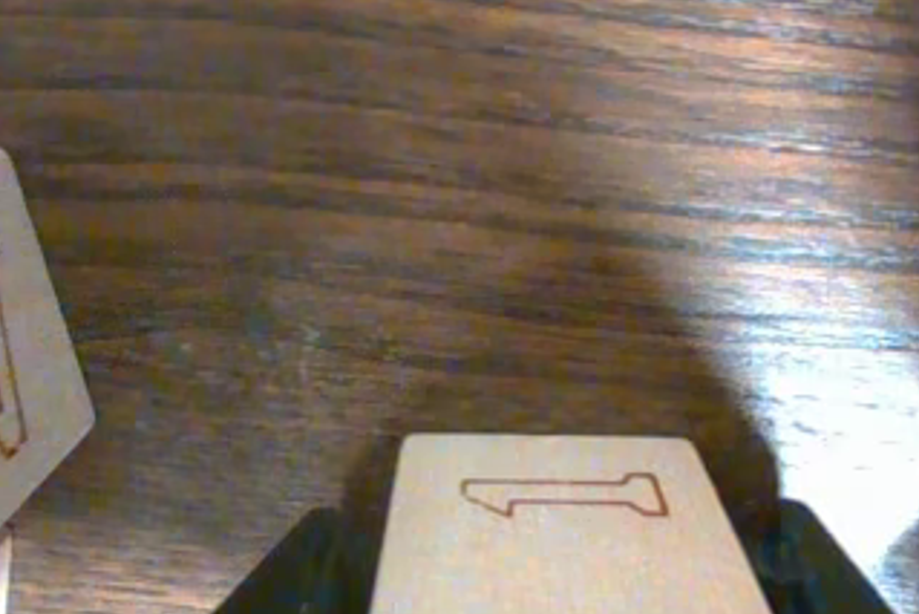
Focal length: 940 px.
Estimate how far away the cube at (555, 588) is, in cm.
7.2
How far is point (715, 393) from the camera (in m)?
0.096
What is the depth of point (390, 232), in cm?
9.4
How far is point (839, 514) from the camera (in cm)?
9.9
